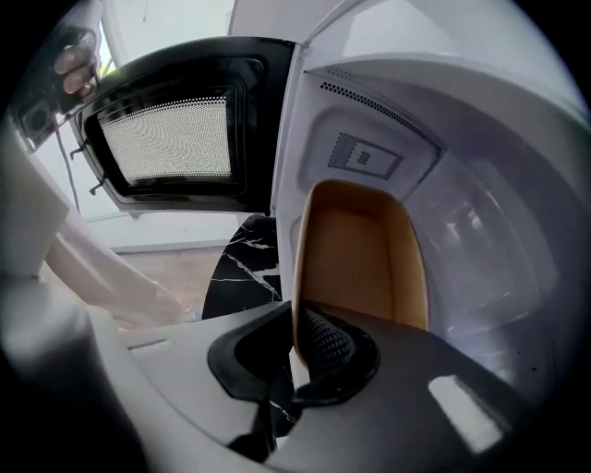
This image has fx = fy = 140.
Which is the far one, the point at x=208, y=129 or the point at x=270, y=285? Format: JSON
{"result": "point at x=270, y=285"}
Which is the far one, the point at x=251, y=214 or the tan food container at pixel x=360, y=258? Format: JSON
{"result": "point at x=251, y=214"}
Which is the far one, the point at x=210, y=258 or the point at x=376, y=212? Format: JSON
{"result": "point at x=210, y=258"}
Which is the far one, the point at x=394, y=248 or the point at x=320, y=336? Format: JSON
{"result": "point at x=394, y=248"}
Roughly how far is the tan food container at pixel x=360, y=258 from the point at x=270, y=285 in the actual scene? Report lengths in millimeters. Format: JSON
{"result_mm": 133}
Now find how far the point at x=208, y=129 is from the point at x=251, y=214. Report lengths in millimeters. Format: JSON
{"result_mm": 156}
